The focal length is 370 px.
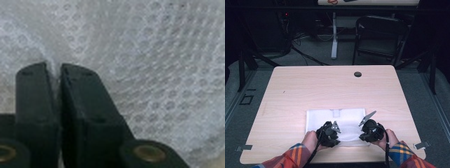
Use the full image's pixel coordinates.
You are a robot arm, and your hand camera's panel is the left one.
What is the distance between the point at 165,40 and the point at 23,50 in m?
0.04

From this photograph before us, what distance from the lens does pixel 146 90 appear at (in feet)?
0.38

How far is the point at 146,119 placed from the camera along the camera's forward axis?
11.5cm

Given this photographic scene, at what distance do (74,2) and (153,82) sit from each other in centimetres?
3.5

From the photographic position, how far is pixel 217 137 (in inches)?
4.64

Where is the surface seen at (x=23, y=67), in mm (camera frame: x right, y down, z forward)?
(-22, -4, 91)

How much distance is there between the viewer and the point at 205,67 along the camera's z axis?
11.5 cm

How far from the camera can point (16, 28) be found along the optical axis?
10.1 centimetres

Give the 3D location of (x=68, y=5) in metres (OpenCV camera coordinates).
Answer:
(-0.014, -0.025, 0.119)

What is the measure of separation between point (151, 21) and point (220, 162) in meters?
0.06

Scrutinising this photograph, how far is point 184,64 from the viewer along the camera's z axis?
0.12m

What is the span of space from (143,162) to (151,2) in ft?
0.20

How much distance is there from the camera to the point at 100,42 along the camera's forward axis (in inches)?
4.57

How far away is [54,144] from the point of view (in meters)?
0.07

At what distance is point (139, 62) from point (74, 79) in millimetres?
32

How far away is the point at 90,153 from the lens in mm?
73

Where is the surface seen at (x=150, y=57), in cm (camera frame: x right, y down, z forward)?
(1.0, -0.8, 11.5)
